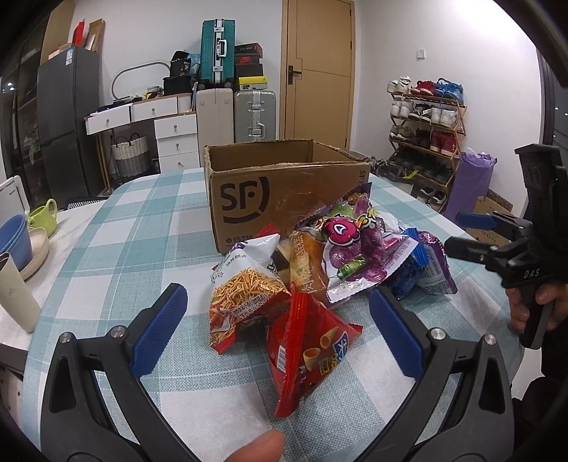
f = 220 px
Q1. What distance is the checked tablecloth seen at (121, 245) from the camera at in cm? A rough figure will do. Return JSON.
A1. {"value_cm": 27}

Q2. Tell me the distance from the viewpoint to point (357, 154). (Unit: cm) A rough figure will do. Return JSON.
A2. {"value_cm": 257}

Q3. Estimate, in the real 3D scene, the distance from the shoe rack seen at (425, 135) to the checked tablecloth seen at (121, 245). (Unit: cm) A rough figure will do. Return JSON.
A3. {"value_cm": 202}

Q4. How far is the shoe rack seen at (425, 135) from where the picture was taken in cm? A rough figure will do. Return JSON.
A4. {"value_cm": 142}

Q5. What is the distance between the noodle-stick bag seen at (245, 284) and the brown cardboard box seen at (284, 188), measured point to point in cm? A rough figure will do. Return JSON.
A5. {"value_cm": 13}

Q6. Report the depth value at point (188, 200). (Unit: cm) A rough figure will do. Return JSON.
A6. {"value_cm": 40}

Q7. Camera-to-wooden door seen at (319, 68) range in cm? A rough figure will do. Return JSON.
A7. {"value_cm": 202}

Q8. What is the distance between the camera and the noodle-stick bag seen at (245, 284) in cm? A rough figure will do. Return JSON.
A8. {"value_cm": 15}

